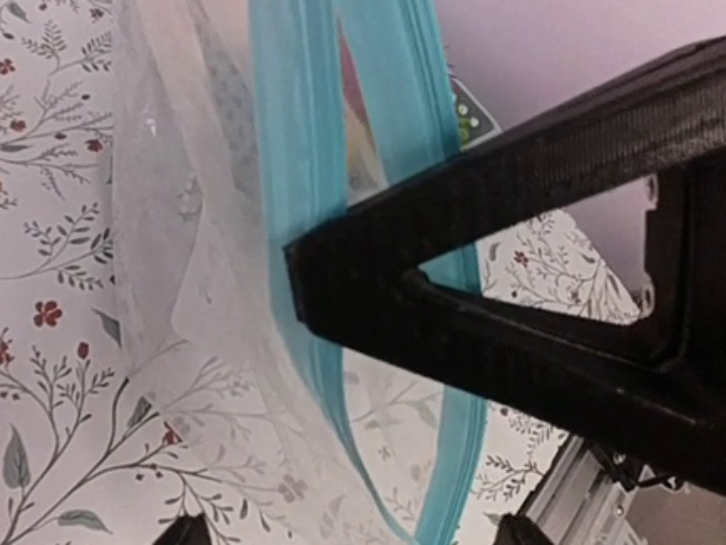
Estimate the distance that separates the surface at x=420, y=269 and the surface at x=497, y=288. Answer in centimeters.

~42.7 centimeters

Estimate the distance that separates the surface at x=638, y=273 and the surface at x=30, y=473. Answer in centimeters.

~67.1 centimeters

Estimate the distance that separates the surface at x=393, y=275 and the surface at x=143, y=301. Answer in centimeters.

~27.3 centimeters

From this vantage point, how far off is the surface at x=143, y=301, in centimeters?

~31.4 centimeters

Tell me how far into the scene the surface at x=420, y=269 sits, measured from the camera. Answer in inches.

~3.2 inches

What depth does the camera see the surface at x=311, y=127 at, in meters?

~0.077 meters

